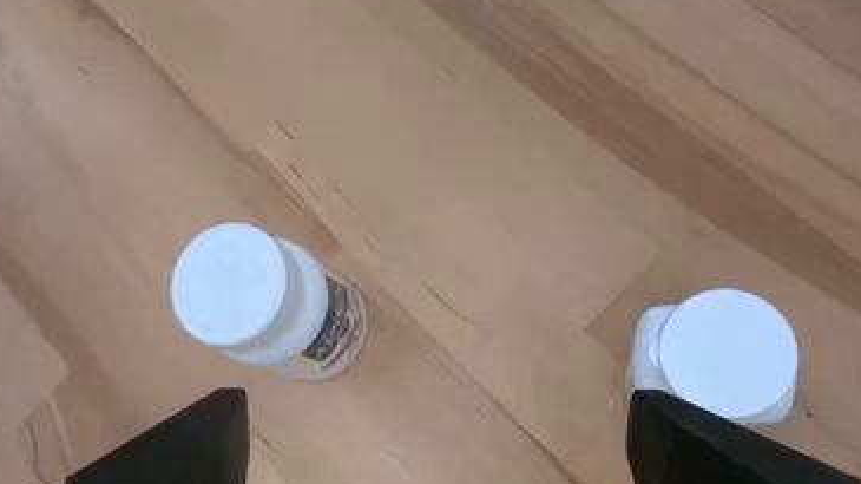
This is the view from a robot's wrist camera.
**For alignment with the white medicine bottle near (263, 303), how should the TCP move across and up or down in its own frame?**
1.9 inches left and 1.6 inches down.

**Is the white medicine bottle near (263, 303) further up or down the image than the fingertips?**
Up.

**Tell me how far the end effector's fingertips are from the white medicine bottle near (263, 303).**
About 6.2 inches.

